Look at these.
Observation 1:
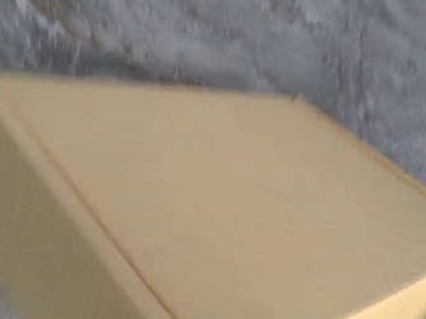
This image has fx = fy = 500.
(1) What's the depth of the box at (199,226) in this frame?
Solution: Estimated at 4.3 inches.
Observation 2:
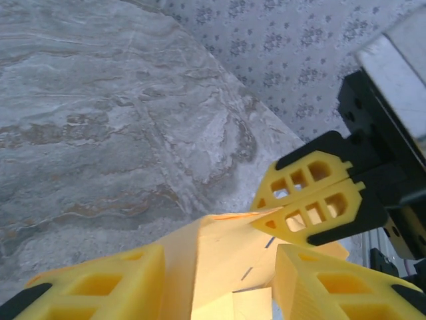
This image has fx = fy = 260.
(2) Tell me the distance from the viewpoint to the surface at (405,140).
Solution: Roughly 4.7 inches from the viewpoint.
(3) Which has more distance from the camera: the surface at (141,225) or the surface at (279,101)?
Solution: The surface at (279,101) is the more distant one.
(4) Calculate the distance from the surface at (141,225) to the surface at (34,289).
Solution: It's about 8.8 inches.
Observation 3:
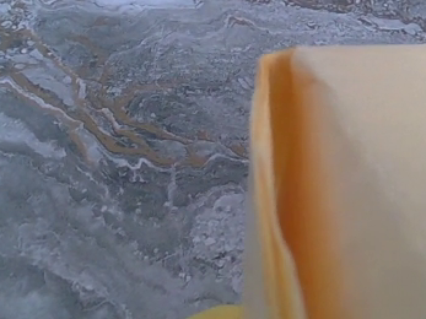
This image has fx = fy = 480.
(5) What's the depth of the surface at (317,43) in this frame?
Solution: The surface at (317,43) sits about 7.6 inches away.
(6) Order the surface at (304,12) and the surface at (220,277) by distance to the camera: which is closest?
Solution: That's the surface at (220,277).
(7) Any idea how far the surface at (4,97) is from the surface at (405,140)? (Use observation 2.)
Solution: It comes to 13.7 inches.
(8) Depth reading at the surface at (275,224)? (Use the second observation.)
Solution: The depth is 5.8 inches.
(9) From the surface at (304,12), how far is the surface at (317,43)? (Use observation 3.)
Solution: About 0.7 inches, straight-line.
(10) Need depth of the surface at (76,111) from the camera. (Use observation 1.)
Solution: I'd estimate 5.0 inches.
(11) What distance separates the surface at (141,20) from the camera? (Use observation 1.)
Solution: About 8.7 inches from the camera.
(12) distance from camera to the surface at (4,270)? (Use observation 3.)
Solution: I'd say 5.1 inches.
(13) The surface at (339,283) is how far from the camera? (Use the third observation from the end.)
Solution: Approximately 4.6 inches.
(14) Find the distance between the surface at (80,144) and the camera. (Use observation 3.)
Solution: Maybe 6.0 inches.
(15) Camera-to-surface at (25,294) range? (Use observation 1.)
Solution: The surface at (25,294) sits about 4.4 inches away.
